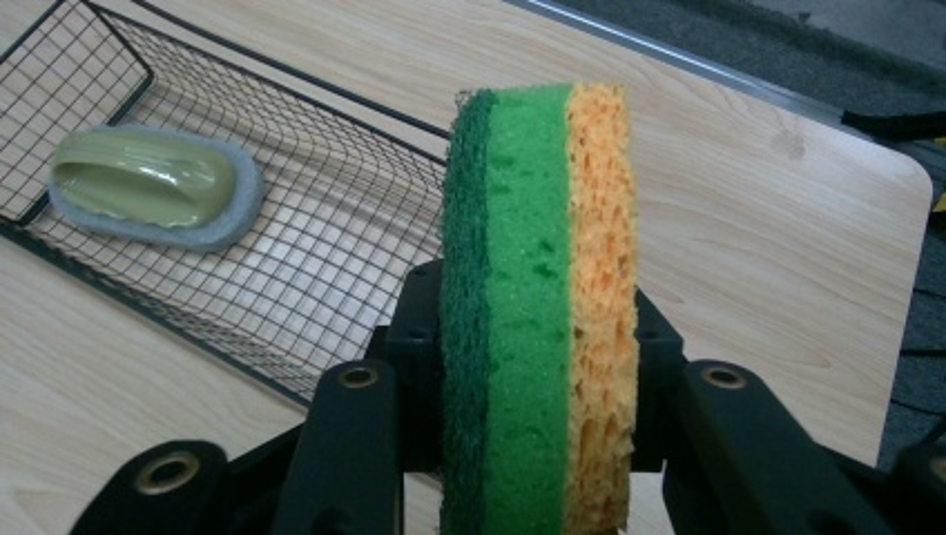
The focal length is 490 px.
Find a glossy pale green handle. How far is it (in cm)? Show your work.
Position in the image: (137, 174)
Edges: (134, 218), (150, 133)
Apparent size = sqrt((150 - 134)**2 + (218 - 133)**2) = 86 px
True size ~ 5.6 cm
Depth = focal length * true size / apparent size = 490 * 5.6 / 86 = 31.9 cm
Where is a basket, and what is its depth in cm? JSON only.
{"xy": [280, 302], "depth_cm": 32.0}
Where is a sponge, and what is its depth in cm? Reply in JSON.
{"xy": [536, 293], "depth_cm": 6.3}
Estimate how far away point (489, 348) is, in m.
0.063
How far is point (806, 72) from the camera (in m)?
1.116
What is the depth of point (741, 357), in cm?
30.8
